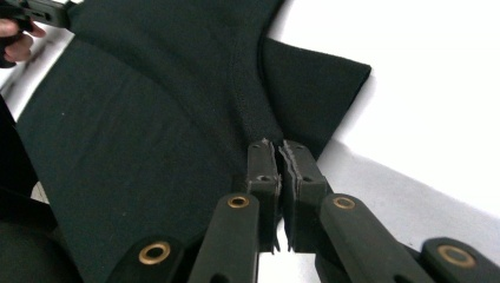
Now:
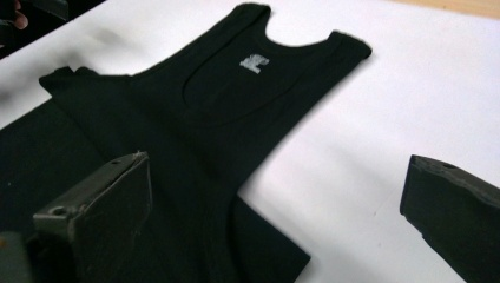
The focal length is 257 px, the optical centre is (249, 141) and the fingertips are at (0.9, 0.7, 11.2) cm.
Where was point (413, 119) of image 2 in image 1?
out of view
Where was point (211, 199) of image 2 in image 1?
[236, 49]
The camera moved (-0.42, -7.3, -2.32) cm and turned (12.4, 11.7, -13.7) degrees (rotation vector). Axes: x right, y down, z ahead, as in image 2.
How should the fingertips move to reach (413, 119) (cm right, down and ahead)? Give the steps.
Match in image 1: out of view, so can't triangulate
Depth ≈ 20.6 cm
Right of the camera = (x - centre x) × depth / focal length = (413 - 249) × 20.6 / 257 = 13.1 cm
Down from the camera = (y - centre y) × depth / focal length = (119 - 141) × 20.6 / 257 = -1.8 cm
From the fingertips = (right, down, depth) - fingertips = (13.1, -1.8, 20.6) - (0.9, 0.7, 11.2) = (12.2, -2.5, 9.4) cm
If I closed now, would that point be between the fingertips? no
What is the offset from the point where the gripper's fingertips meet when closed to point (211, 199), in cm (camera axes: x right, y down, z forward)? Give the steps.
Match in image 1: (236, 49)
Lens distortion: small
Without the rotation = (236, 49) rotated by (-12.4, -11.7, 13.7) degrees = (200, 100)
Parallax in y = 100 - 199 = -99 px
Pixels from centre = 100 - 141 = -41 px
Depth = (focal length × move down - pixels from centre × move ahead) / parallax = (257 × (-7.3) - (-41) × (-2.32)) / (-99) = (-1876.1 - 95.12) / (-99) = -1971.22 / (-99) = 19.9 cm
Right of the camera = (x - centre x) × depth / focal length = (211 - 249) × 19.9 / 257 = -2.9 cm
Down from the camera = (y - centre y) × depth / focal length = (199 - 141) × 19.9 / 257 = 4.5 cm
From the fingertips = (right, down, depth) - fingertips = (-2.9, 4.5, 19.9) - (0.9, 0.7, 11.2) = (-3.8, 3.8, 8.7) cm
If I closed now, would that point be between the fingertips? no
